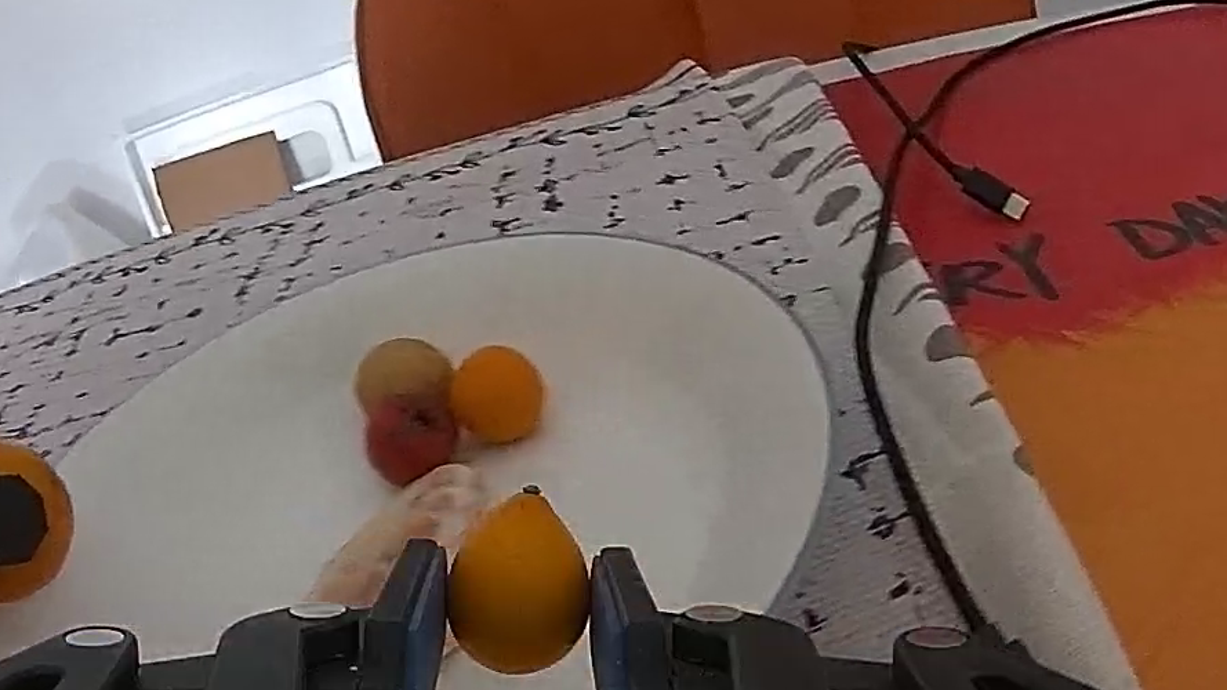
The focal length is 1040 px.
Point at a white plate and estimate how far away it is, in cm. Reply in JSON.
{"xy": [683, 440], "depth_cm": 23.7}
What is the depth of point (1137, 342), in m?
0.242
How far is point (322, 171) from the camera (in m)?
1.778
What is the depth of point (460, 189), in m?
0.451
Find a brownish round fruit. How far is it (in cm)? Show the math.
Pixel: (407, 365)
Endpoints: (355, 380), (450, 365)
Apparent span = sqrt((450 - 355)**2 + (380 - 365)**2) = 96 px
Physical span ~ 2.7 cm
Distance from the camera = focal length * physical span / apparent span = 1040 * 2.7 / 96 = 29.2 cm
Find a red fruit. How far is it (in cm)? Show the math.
Pixel: (407, 434)
Endpoints: (369, 459), (448, 413)
Apparent span = sqrt((448 - 369)**2 + (459 - 413)**2) = 91 px
Physical span ~ 2.4 cm
Distance from the camera = focal length * physical span / apparent span = 1040 * 2.4 / 91 = 27.4 cm
